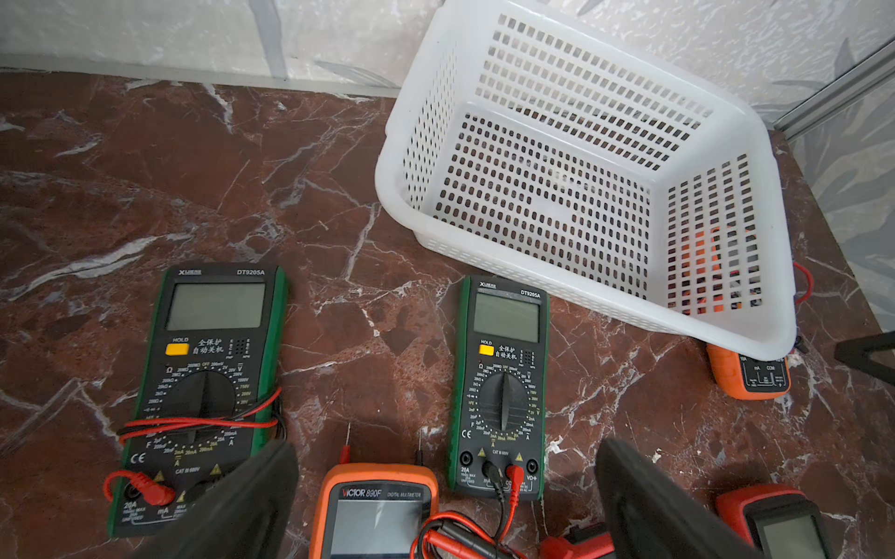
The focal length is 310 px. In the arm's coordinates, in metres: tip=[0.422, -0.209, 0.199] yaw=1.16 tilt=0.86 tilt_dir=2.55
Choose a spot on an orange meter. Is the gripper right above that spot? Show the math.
Orange meter: pixel (377, 501)
Going straight down, the gripper lands at: (399, 425)
Offset right in the image ≈ -0.015 m
Offset up in the image ≈ -0.043 m
Image right, in the arm's axes = (cos(yaw), sin(yaw)) = (cos(1.16), sin(1.16)) = (0.399, 0.917)
Image up, in the arm's axes = (-sin(yaw), cos(yaw)) = (-0.917, 0.399)
Move = offset right · image right + offset up · image up = -0.015 · (0.399, 0.917) + (-0.043) · (-0.917, 0.399) = (0.033, -0.031) m
New position = tip + move = (0.422, -0.209) + (0.033, -0.031) = (0.455, -0.240) m
Length of the move = √(0.033² + (-0.031)²) = 0.045 m
Lined up (within 0.02 m)? 0.045 ≥ 0.02, so no
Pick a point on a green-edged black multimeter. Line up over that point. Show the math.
Green-edged black multimeter: pixel (505, 309)
Going straight down, the gripper lands at: (399, 425)
Offset right in the image ≈ 0.090 m
Offset up in the image ≈ 0.093 m
Image right, in the arm's axes = (cos(yaw), sin(yaw)) = (cos(1.16), sin(1.16)) = (0.399, 0.917)
Image up, in the arm's axes = (-sin(yaw), cos(yaw)) = (-0.917, 0.399)
Move = offset right · image right + offset up · image up = 0.090 · (0.399, 0.917) + 0.093 · (-0.917, 0.399) = (-0.049, 0.120) m
New position = tip + move = (0.422, -0.209) + (-0.049, 0.120) = (0.373, -0.089) m
Length of the move = √((-0.049)² + 0.120²) = 0.130 m
Lined up already (within 0.02 m)? 0.130 ≥ 0.02, so no
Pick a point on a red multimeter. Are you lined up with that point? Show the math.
Red multimeter: pixel (769, 513)
Going straight down, the gripper lands at: (399, 425)
Offset right in the image ≈ 0.325 m
Offset up in the image ≈ -0.069 m
Image right, in the arm's axes = (cos(yaw), sin(yaw)) = (cos(1.16), sin(1.16)) = (0.399, 0.917)
Image up, in the arm's axes = (-sin(yaw), cos(yaw)) = (-0.917, 0.399)
Move = offset right · image right + offset up · image up = 0.325 · (0.399, 0.917) + (-0.069) · (-0.917, 0.399) = (0.193, 0.270) m
New position = tip + move = (0.422, -0.209) + (0.193, 0.270) = (0.615, 0.061) m
Length of the move = √(0.193² + 0.270²) = 0.332 m
Lined up (within 0.02 m)? 0.332 ≥ 0.02, so no
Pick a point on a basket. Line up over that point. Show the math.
Basket: pixel (570, 166)
Going straight down, the gripper lands at: (399, 425)
Offset right in the image ≈ 0.195 m
Offset up in the image ≈ 0.275 m
Image right, in the arm's axes = (cos(yaw), sin(yaw)) = (cos(1.16), sin(1.16)) = (0.399, 0.917)
Image up, in the arm's axes = (-sin(yaw), cos(yaw)) = (-0.917, 0.399)
Move = offset right · image right + offset up · image up = 0.195 · (0.399, 0.917) + 0.275 · (-0.917, 0.399) = (-0.174, 0.289) m
New position = tip + move = (0.422, -0.209) + (-0.174, 0.289) = (0.248, 0.080) m
Length of the move = √((-0.174)² + 0.289²) = 0.337 m
Lined up already (within 0.02 m)? 0.337 ≥ 0.02, so no
